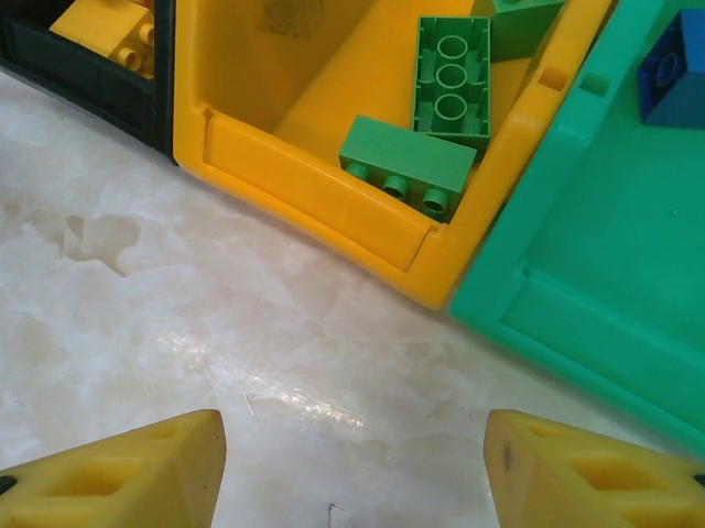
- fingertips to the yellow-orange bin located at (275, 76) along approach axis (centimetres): 13.6
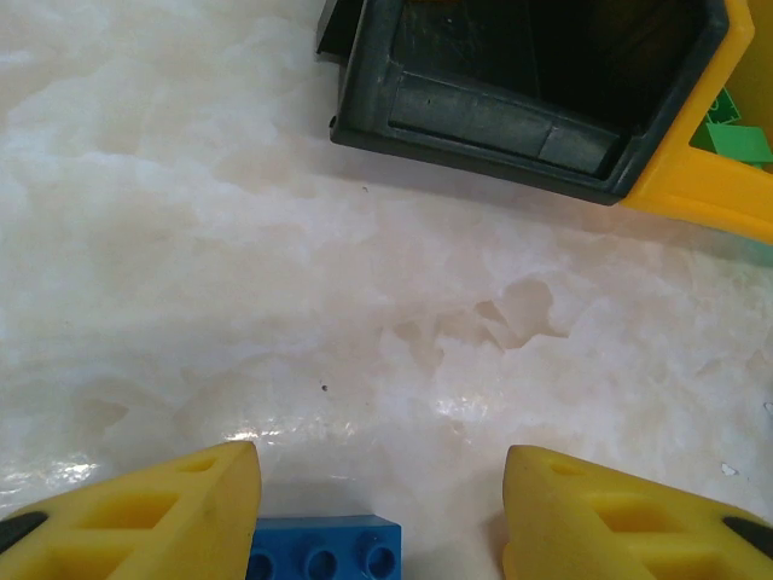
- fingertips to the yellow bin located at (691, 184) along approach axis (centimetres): 12.5
